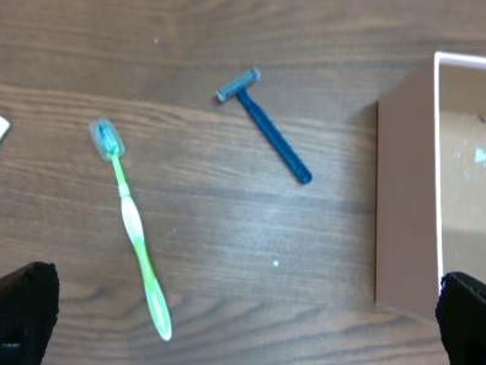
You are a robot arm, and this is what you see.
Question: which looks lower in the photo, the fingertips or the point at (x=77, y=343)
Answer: The point at (x=77, y=343) is lower in the photo.

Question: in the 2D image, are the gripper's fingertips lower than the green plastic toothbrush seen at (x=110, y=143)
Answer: Yes.

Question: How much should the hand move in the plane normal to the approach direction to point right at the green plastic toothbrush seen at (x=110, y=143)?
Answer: It's 11.2 centimetres left and 7.3 centimetres down in the gripper's frame.

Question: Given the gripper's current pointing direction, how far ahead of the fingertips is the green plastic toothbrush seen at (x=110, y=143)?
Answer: Looks like 22.7 centimetres.

